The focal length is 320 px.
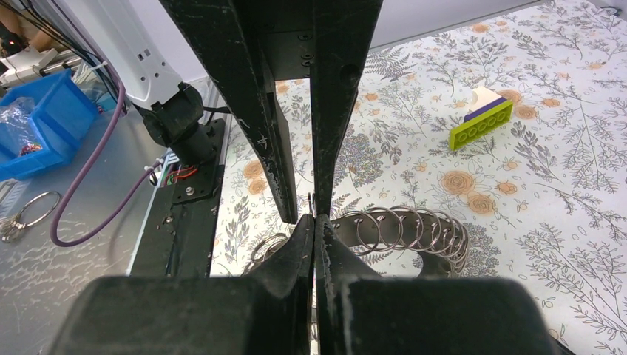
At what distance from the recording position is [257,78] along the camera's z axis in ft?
0.39

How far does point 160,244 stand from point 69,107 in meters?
0.49

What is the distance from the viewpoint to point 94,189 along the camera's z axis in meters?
0.60

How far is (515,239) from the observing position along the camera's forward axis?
1.116ft

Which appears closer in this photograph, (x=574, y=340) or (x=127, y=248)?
(x=574, y=340)

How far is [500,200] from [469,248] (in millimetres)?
75

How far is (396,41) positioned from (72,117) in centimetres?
74.9

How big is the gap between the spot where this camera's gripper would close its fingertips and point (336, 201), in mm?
289

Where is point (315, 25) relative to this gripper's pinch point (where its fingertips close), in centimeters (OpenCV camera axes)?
(0.0, -6.8, -4.8)

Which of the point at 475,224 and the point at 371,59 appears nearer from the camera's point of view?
the point at 475,224

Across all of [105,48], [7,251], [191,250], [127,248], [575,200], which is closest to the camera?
[575,200]

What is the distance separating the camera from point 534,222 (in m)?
0.35

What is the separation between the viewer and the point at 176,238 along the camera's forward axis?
464 mm

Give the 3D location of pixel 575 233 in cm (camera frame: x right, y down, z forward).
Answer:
(27.0, 5.4, 32.9)

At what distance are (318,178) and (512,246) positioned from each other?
0.29 meters

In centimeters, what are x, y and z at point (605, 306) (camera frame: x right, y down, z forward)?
(25.8, 11.2, 28.2)

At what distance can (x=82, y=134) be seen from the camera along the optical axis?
73.5 centimetres

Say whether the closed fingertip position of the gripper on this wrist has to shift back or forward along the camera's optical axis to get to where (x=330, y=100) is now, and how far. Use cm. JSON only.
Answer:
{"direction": "back", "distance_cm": 2.6}

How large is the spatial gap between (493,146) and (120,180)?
0.63m

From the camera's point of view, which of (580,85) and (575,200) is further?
(580,85)

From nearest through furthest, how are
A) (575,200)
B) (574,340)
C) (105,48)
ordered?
1. (574,340)
2. (575,200)
3. (105,48)

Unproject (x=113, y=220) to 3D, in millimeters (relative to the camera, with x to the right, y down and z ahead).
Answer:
(-338, 66, 527)

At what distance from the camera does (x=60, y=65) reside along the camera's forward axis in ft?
3.63

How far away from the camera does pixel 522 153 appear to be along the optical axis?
1.341ft

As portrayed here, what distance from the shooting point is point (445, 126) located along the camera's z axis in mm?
474

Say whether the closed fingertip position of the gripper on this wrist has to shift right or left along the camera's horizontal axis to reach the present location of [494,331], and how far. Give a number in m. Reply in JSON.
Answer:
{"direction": "right", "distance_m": 0.018}

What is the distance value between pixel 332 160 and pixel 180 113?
0.40 meters
